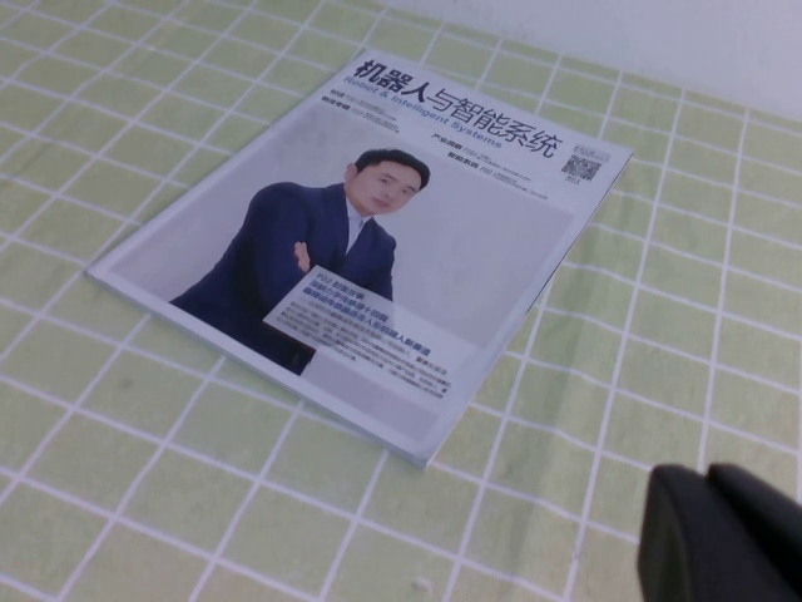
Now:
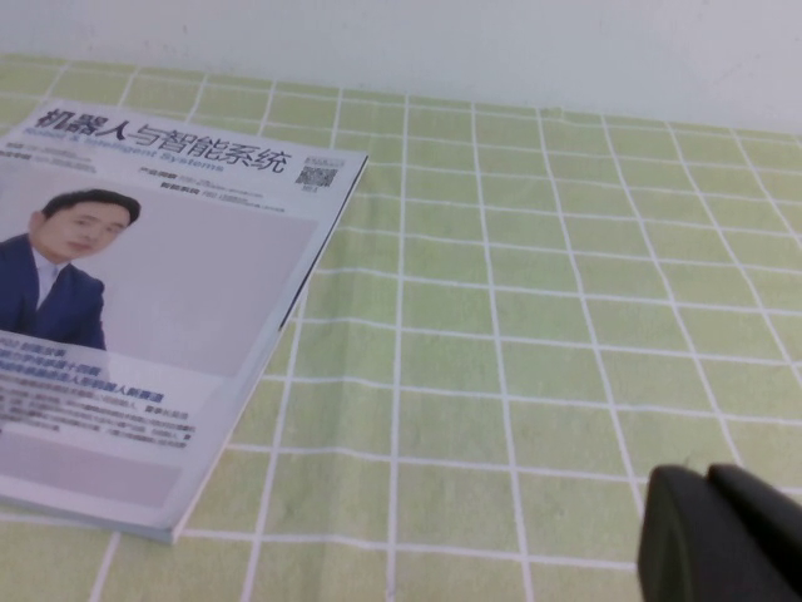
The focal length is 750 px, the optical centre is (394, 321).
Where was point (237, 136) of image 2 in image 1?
[518, 112]
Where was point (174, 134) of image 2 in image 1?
[465, 103]
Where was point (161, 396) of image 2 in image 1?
[428, 351]
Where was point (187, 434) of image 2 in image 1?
[444, 388]
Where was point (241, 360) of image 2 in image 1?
[490, 333]
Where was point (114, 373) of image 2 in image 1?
[397, 322]
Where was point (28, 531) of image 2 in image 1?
[328, 431]
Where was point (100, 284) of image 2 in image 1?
[394, 241]
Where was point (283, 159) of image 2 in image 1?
[554, 144]
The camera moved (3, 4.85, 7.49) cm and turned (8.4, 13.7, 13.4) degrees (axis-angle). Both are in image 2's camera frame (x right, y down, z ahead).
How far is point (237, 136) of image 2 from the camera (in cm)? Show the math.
Same point in image 1: (518, 112)
Lens distortion: small
With the camera's turn undone = (518, 112) rotated by (-8.4, -13.7, -13.4) degrees = (300, 225)
Disparity in y = 225 − 136 = 89 px
Pixels from centre = 225 − 321 = -96 px
Depth = (focal length × move down − pixels from centre × move ahead) / disparity = (750 × 4.85 − (-96) × 7.49) / 89 = (3637.5 − (-719.04)) / 89 = 4356.54 / 89 = 48.9 cm
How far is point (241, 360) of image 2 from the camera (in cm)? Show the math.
Same point in image 1: (490, 333)
Lens distortion: small
With the camera's turn undone = (490, 333) rotated by (-8.4, -13.7, -13.4) degrees = (324, 442)
Disparity in x = 324 − 241 = 83 px
Pixels from centre = 324 − 394 = -70 px
Depth = (focal length × move right − pixels from centre × move ahead) / disparity = (750 × 3 − (-70) × 7.49) / 83 = (2250 − (-524.3)) / 83 = 2774.3 / 83 = 33.4 cm
